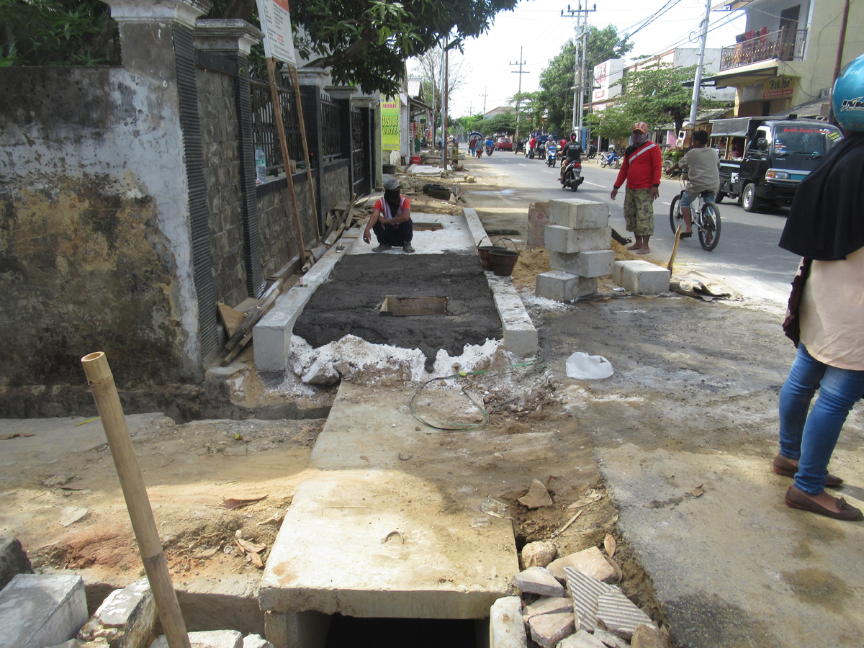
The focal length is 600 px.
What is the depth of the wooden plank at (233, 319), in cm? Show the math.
Edges: (217, 303), (245, 317)
True span ≈ 25.9 cm
Span in the image = √((245 − 217)² + (317 − 303)²) = 31 px
Distance = focal length × true span / span in the image = 600 × 25.9 / 31 = 501.3 cm
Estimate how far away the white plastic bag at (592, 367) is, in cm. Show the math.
Edges: (565, 366), (612, 366)
True span ≈ 33.9 cm
Span in the image = 612 − 565 = 47 px
Distance = focal length × true span / span in the image = 600 × 33.9 / 47 = 432.8 cm
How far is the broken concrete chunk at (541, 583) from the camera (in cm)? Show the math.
Edges: (512, 579), (563, 588)
True span ≈ 19.8 cm
Span in the image = √((563 − 512)² + (588 − 579)²) = 52 px
Distance = focal length × true span / span in the image = 600 × 19.8 / 52 = 228.5 cm
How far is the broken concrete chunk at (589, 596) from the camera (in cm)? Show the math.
Edges: (577, 570), (577, 629)
True span ≈ 21.6 cm
Span in the image = 629 − 570 = 59 px
Distance = focal length × true span / span in the image = 600 × 21.6 / 59 = 219.7 cm
